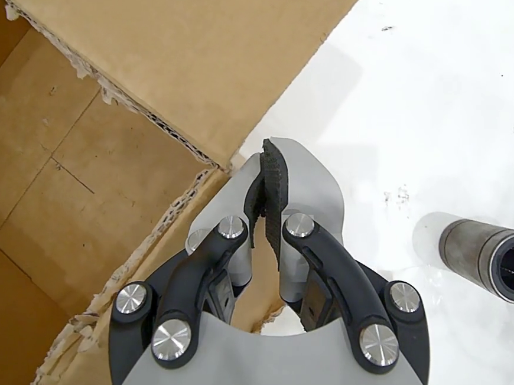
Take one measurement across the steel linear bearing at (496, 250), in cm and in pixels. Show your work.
True size ≈ 4.8 cm
Endpoints: (484, 288), (505, 227)
Size in pixels = √((505 - 484)² + (288 - 227)²) = 65 px
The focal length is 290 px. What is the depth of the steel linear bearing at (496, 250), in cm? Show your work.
Depth = focal length · true size / size in pixels = 290 · 4.8 / 65 = 21.4 cm
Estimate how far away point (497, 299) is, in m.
0.26
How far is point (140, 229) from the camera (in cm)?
27.3
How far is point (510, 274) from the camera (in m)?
0.22
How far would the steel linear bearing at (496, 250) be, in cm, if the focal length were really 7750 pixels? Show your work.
Depth = focal length · true size / size in pixels = 7750 · 4.8 / 65 = 572.3 cm
